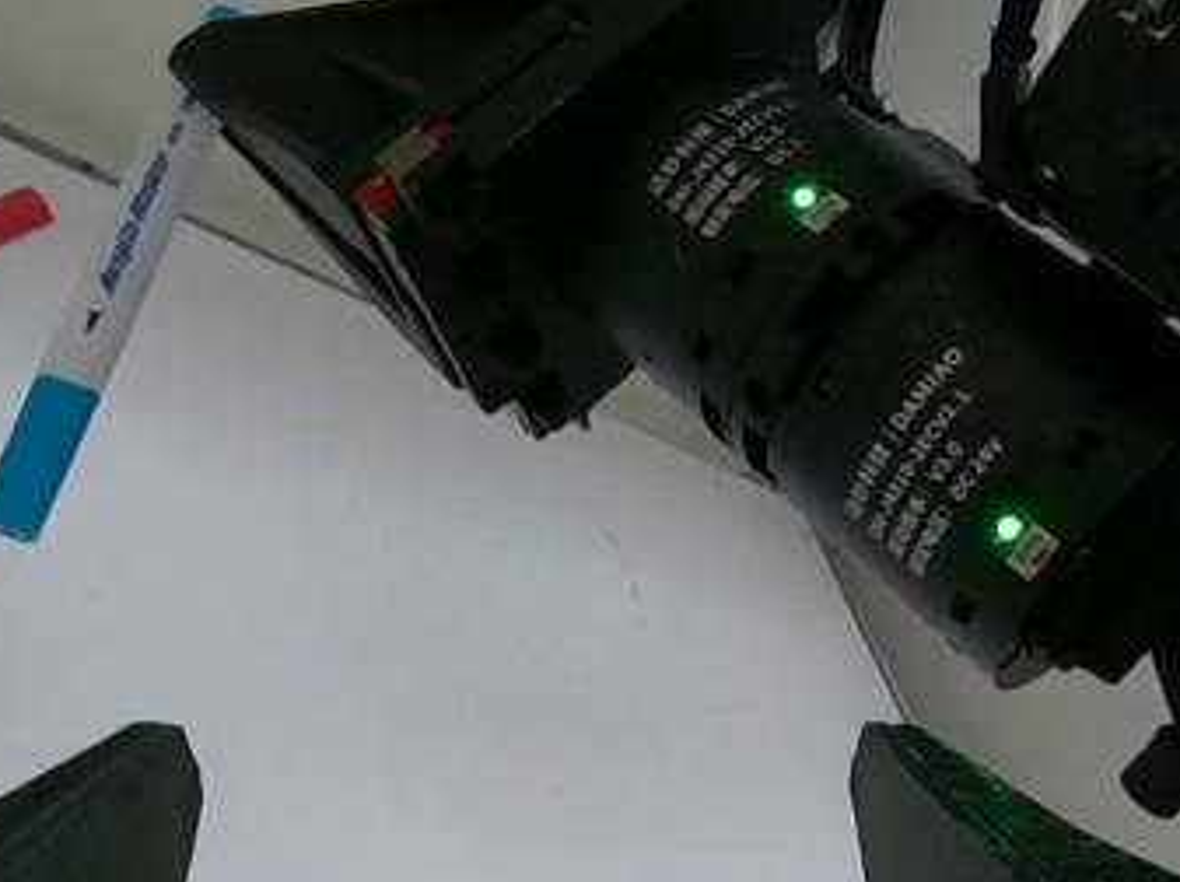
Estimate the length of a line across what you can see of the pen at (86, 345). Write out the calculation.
True span ≈ 9.5 cm
Edges: (4, 532), (196, 100)
Span in the image = sqrt((196 - 4)^2 + (532 - 100)^2) = 473 px
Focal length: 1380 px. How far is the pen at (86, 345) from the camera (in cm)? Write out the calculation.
Distance from the camera = focal length * true span / span in the image = 1380 * 9.5 / 473 = 27.7 cm
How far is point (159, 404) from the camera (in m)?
0.556
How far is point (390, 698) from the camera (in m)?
0.552
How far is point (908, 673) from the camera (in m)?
0.998
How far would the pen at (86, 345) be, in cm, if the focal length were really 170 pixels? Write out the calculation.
Distance from the camera = focal length * true span / span in the image = 170 * 9.5 / 473 = 3.4 cm
